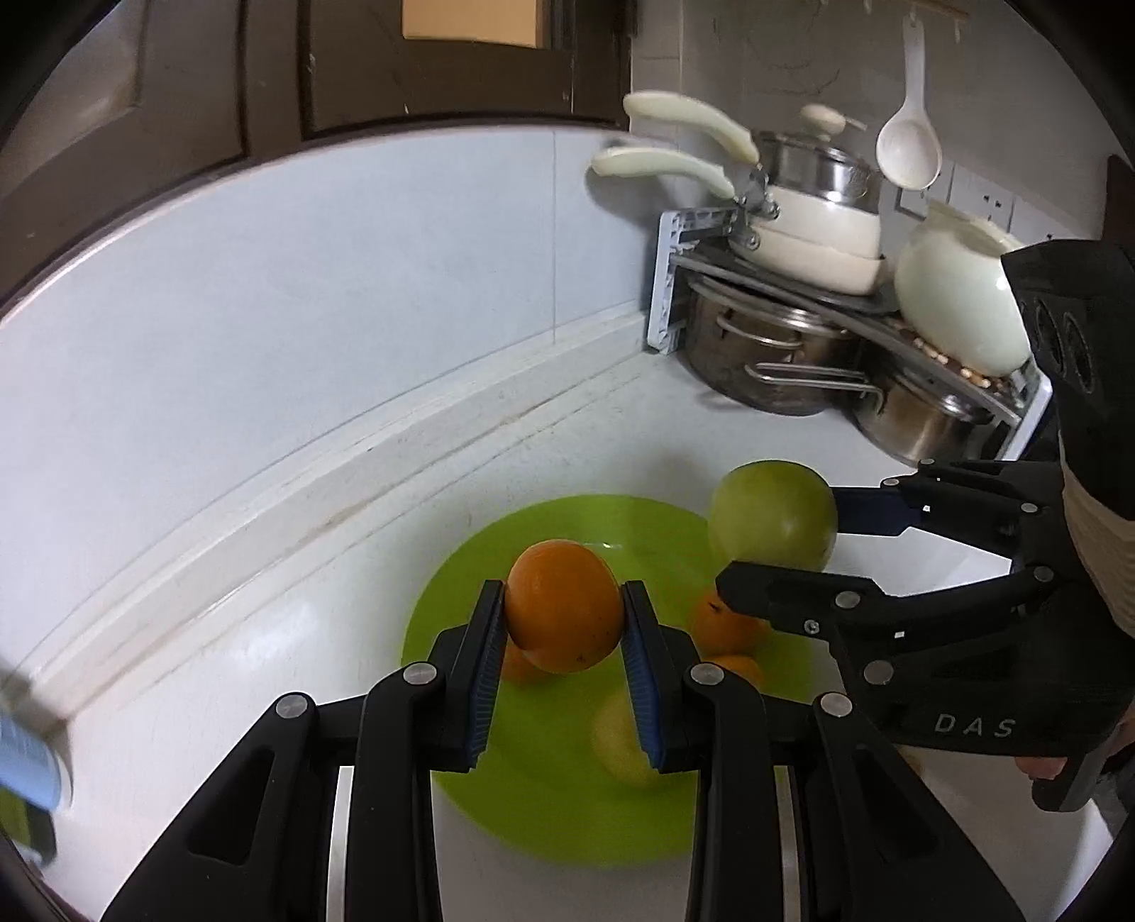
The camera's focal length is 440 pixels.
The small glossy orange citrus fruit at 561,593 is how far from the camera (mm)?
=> Looks like 101 mm.
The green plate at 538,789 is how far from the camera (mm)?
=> Looks like 165 mm.
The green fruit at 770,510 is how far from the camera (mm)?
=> Looks like 130 mm.
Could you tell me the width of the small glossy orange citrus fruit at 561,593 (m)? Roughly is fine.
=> I'd put it at 0.03 m.
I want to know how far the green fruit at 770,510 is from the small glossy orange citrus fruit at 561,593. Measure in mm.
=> Around 76 mm, point to point.
